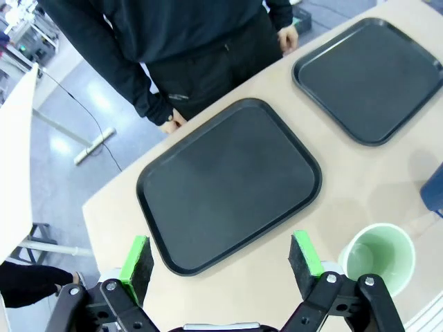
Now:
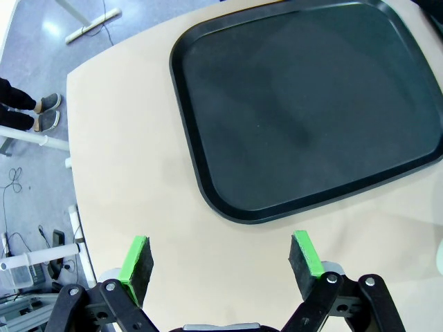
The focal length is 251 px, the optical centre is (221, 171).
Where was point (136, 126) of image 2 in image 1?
[127, 234]
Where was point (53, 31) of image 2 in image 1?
[61, 153]
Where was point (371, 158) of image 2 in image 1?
[258, 219]
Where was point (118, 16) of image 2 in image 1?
[114, 134]
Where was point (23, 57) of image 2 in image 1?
[40, 179]
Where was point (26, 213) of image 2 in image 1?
hidden
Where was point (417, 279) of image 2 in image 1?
hidden
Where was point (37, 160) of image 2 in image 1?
[72, 268]
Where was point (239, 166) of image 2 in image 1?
[182, 245]
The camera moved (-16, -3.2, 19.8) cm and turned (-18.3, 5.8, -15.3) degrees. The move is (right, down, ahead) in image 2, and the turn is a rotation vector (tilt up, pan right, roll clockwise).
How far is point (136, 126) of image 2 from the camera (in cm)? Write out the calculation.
Match in image 1: (127, 234)
Lens distortion: too large to triangulate
Estimated depth ≈ 31.5 cm
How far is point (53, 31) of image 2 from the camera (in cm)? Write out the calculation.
Match in image 1: (61, 153)
Lens distortion: too large to triangulate
Estimated depth ≈ 160.1 cm
